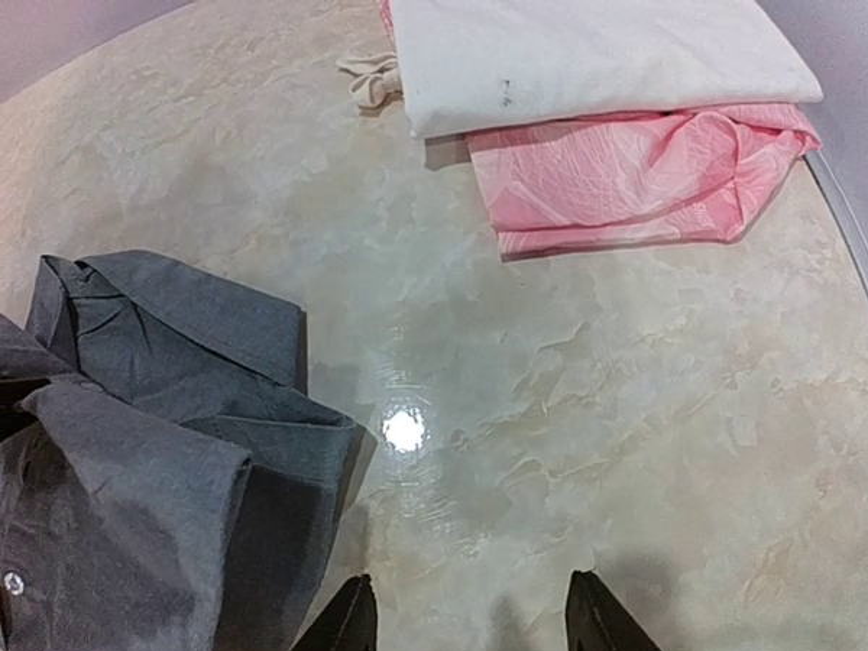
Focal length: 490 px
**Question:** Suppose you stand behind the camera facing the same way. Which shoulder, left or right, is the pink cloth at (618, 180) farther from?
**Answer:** left

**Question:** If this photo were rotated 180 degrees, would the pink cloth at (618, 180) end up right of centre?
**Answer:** no

